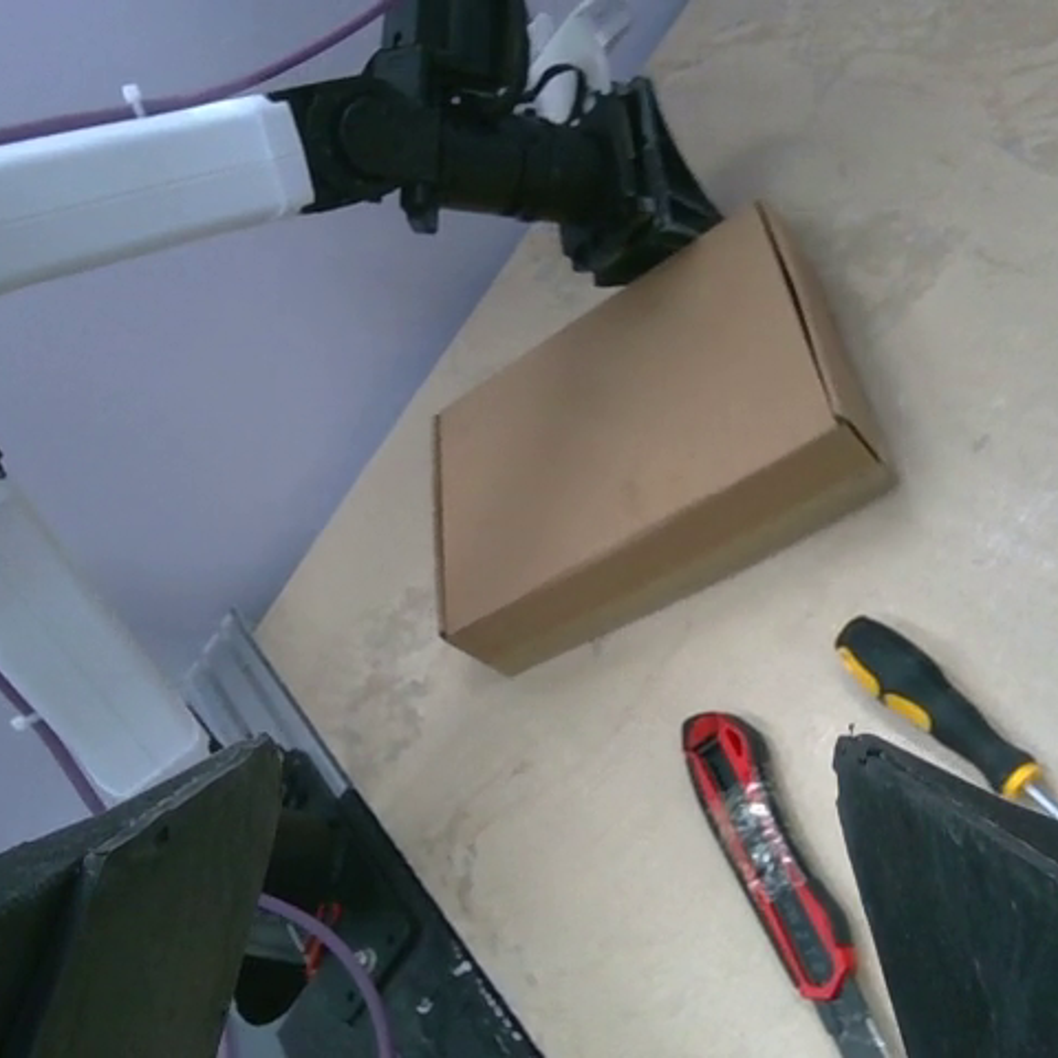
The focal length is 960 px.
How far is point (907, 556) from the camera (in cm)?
46.4
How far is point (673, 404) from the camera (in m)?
0.519
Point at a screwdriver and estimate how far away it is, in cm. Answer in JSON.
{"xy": [907, 682], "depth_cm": 40.8}
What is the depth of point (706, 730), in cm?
47.1
